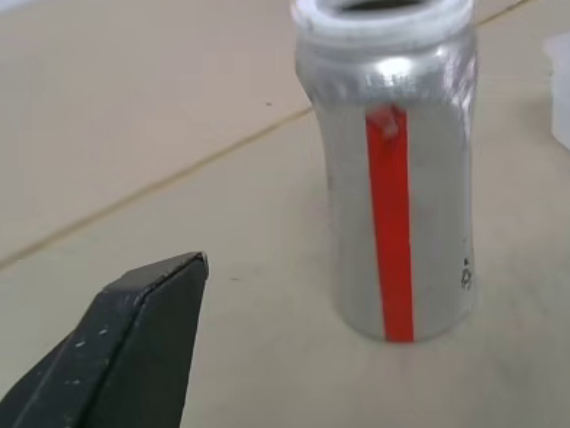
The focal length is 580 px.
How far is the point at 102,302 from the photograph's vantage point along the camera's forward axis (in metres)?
0.077

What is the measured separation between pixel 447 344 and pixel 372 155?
0.231ft

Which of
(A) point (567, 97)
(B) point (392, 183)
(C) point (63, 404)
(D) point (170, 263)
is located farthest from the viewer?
(A) point (567, 97)

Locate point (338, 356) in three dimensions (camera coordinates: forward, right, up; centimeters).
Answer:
(18.1, 1.7, -4.6)

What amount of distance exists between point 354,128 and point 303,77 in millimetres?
20

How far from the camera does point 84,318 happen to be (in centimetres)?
7.4

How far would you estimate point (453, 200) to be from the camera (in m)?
0.157

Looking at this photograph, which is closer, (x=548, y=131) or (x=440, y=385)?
(x=440, y=385)

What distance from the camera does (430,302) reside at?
0.171 m

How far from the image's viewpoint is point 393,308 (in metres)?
0.173

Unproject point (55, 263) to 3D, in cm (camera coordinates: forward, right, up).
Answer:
(24.9, -9.5, -2.1)

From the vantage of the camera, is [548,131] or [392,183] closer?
[392,183]

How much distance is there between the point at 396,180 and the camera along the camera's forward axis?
0.150m

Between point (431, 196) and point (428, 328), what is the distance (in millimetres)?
48

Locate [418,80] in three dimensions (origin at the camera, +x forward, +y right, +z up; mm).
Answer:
(133, 31, 31)

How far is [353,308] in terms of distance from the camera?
0.183m

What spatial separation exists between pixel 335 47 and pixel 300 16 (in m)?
0.015

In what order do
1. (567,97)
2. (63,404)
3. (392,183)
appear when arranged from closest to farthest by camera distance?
(63,404) < (392,183) < (567,97)

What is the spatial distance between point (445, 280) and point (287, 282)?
6.3cm

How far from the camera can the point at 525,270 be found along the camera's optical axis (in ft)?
0.640

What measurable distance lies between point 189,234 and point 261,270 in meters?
0.044

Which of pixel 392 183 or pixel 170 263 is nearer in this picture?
pixel 170 263

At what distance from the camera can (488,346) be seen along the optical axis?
174 millimetres
